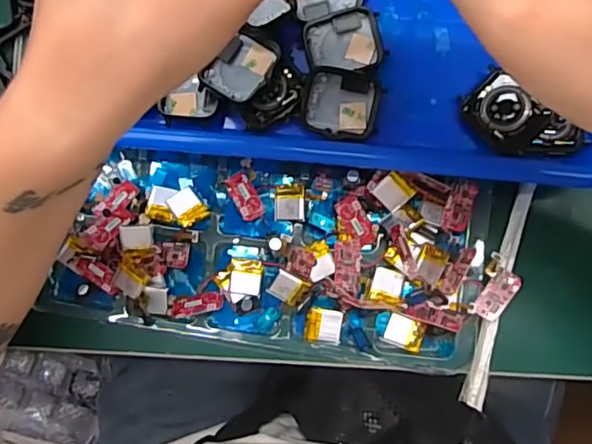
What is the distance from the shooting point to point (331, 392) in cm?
44.0

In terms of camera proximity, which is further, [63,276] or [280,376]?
[280,376]

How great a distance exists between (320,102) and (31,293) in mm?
184

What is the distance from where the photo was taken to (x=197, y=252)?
324 millimetres

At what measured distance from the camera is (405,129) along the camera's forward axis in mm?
323

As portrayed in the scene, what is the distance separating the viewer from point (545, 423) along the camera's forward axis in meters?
0.517

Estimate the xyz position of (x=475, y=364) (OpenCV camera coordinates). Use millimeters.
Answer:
(100, 80, 317)

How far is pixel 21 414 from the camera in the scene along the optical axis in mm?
829

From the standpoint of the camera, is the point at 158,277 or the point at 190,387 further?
the point at 190,387

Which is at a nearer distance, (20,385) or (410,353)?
(410,353)

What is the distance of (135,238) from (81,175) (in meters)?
0.128

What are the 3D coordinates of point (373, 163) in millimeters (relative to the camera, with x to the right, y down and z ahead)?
(45, -34, 324)

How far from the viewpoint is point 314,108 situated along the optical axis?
0.316 meters

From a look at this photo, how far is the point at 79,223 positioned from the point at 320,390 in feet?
0.772

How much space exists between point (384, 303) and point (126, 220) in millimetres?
154

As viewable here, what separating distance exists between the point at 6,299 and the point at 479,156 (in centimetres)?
25.8

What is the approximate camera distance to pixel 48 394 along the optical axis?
832mm

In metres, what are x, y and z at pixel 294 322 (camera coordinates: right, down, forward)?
(-0.001, 0.058, 0.321)

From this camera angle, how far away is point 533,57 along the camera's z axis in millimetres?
157

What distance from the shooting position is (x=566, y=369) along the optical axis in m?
0.335

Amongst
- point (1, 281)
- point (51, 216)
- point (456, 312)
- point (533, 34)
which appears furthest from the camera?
point (456, 312)

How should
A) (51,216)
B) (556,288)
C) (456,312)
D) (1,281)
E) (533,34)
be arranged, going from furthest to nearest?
(556,288) > (456,312) > (1,281) > (51,216) > (533,34)

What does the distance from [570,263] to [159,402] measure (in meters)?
0.356
